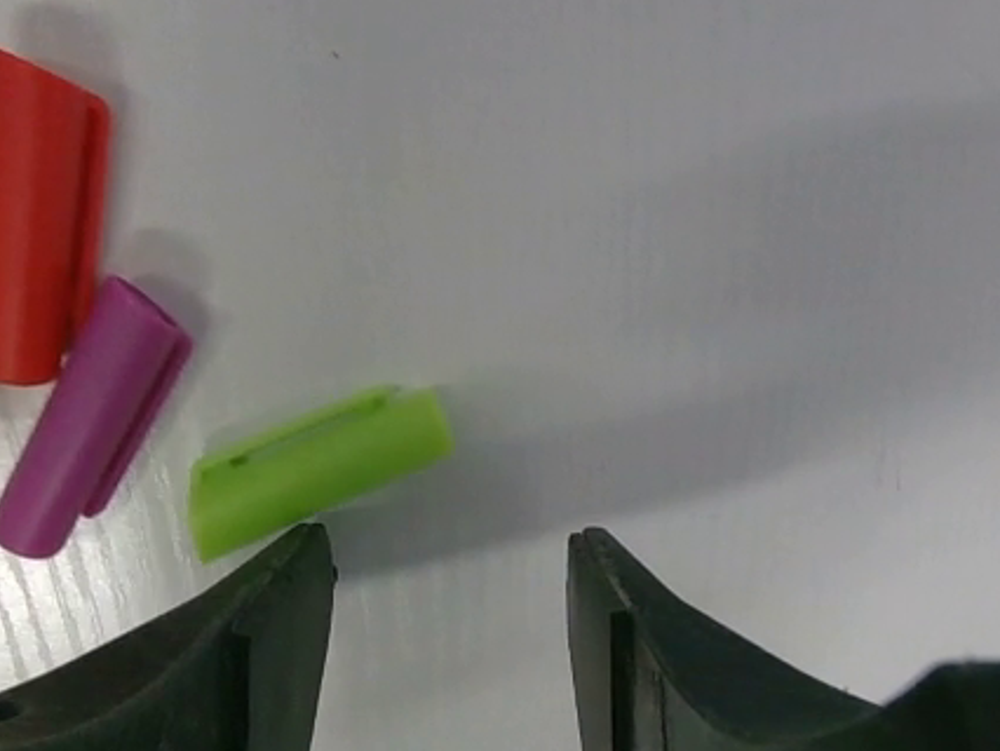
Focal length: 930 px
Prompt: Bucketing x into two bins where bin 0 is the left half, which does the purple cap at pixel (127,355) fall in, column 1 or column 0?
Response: column 0

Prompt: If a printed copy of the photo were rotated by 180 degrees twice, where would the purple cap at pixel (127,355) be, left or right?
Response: left

